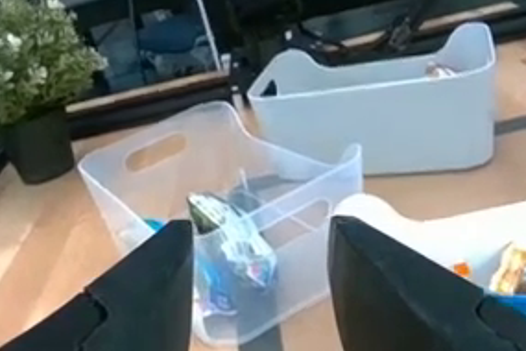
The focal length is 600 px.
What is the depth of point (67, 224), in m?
0.567
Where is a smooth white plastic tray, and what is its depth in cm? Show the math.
Position in the image: (419, 121)
Opposite edges: (260, 127), (494, 92)
Size in pixels = √((494 − 260)² + (127 − 92)²) = 237 px
Physical size ≈ 18.1 cm
Depth = focal length × physical size ÷ size in pixels = 600 × 18.1 ÷ 237 = 45.8 cm
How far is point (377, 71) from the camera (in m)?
0.587
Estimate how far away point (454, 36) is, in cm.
55.0
